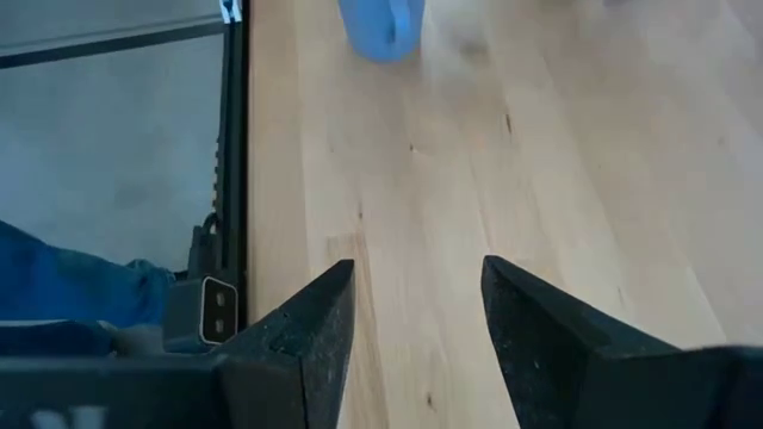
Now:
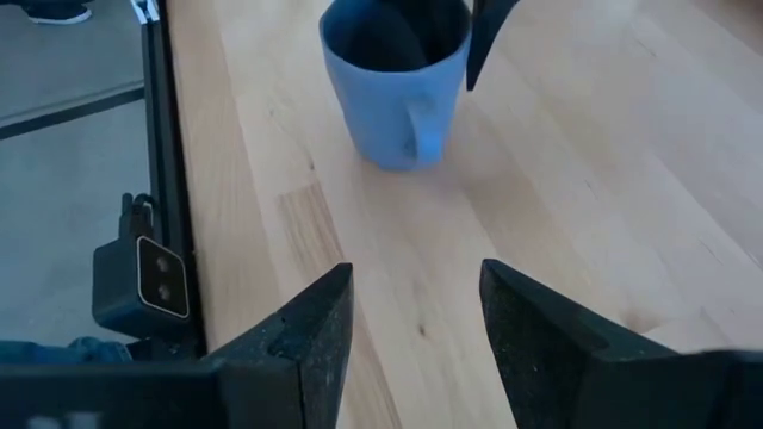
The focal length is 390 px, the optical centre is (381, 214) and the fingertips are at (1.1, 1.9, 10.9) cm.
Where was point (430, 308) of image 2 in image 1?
[441, 376]
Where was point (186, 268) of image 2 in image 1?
[238, 296]
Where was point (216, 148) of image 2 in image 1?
[277, 177]
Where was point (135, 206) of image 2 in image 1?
[203, 237]
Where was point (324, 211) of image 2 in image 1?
[365, 263]
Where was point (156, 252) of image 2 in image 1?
[217, 288]
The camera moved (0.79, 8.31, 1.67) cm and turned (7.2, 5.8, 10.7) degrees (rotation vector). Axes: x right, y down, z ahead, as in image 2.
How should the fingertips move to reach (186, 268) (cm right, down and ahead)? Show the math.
Same point in image 1: (238, 296)
Lens distortion: small
Without the rotation = (238, 296) rotated by (-7.2, -5.8, -10.7) degrees = (209, 385)
Shift in y = 385 - 268 = 117 px
Pixels from centre = 385 - 214 = 171 px
Depth = (focal length × move down - pixels from centre × move ahead) / shift = (390 × 8.31 - 171 × 1.67) / 117 = (3240.9 - 285.57) / 117 = 2955.33 / 117 = 25.3 cm
Right of the camera = (x - centre x) × depth / focal length = (186 - 381) × 25.3 / 390 = -12.7 cm
Down from the camera = (y - centre y) × depth / focal length = (268 - 214) × 25.3 / 390 = 3.5 cm
From the fingertips = (right, down, depth) - fingertips = (-12.7, 3.5, 25.3) - (1.1, 1.9, 10.9) = (-13.8, 1.6, 14.4) cm
Between the fingers? no
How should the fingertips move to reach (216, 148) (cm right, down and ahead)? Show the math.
Same point in image 1: (277, 177)
Lens distortion: small
Without the rotation = (277, 177) rotated by (-7.2, -5.8, -10.7) degrees = (233, 250)
Shift in y = 250 - 148 = 102 px
Pixels from centre = 250 - 214 = 36 px
Depth = (focal length × move down - pixels from centre × move ahead) / shift = (390 × 8.31 - 36 × 1.67) / 102 = (3240.9 - 60.12) / 102 = 3180.78 / 102 = 31.2 cm
Right of the camera = (x - centre x) × depth / focal length = (216 - 381) × 31.2 / 390 = -13.2 cm
Down from the camera = (y - centre y) × depth / focal length = (148 - 214) × 31.2 / 390 = -5.3 cm
From the fingertips = (right, down, depth) - fingertips = (-13.2, -5.3, 31.2) - (1.1, 1.9, 10.9) = (-14.3, -7.2, 20.3) cm
Between the fingers? no
